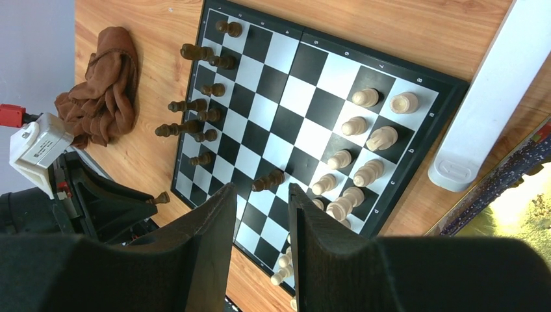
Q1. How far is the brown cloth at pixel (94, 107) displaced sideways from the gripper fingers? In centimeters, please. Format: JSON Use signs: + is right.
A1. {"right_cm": -29.3}

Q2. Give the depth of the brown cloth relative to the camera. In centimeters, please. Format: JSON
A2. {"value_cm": 46.3}

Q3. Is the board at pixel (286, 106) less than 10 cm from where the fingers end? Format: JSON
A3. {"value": false}

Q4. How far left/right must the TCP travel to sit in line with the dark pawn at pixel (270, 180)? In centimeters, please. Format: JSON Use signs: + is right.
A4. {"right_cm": 0.3}

